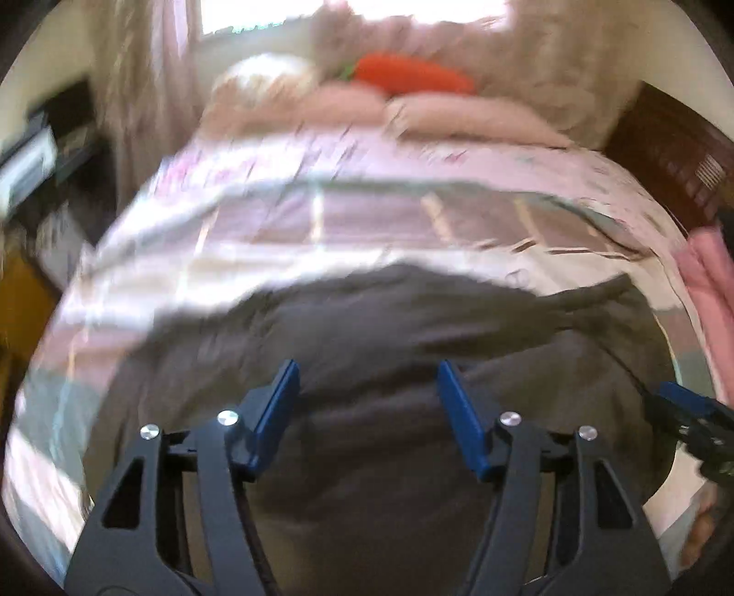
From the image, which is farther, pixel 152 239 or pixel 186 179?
pixel 186 179

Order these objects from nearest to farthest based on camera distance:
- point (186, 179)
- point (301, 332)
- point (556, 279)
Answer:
point (301, 332), point (556, 279), point (186, 179)

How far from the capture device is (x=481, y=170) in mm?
637

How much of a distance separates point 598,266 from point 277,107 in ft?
3.337

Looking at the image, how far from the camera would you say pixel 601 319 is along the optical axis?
19.7cm

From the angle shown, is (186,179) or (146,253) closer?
(146,253)

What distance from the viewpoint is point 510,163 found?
68.5cm

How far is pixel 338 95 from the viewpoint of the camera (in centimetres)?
82.3

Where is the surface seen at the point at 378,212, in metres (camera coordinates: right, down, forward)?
(0.020, -0.146, 0.489)

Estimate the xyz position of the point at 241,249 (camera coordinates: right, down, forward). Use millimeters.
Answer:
(-198, -69, 408)

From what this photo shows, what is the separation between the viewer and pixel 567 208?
0.538 metres

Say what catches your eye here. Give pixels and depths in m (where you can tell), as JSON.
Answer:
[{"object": "pink folded blanket", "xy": [711, 284]}, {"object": "dark grey puffy jacket", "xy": [390, 358]}, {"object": "orange carrot plush", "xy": [413, 78], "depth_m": 0.871}, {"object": "dark wooden headboard", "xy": [665, 138]}]

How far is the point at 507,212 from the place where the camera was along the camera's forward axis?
50.8cm

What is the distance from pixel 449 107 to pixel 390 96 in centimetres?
28.7

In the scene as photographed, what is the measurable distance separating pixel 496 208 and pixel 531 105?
101.9cm

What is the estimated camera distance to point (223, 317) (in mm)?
211

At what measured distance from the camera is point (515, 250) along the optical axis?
1.444 ft

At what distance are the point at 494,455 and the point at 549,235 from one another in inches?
21.61
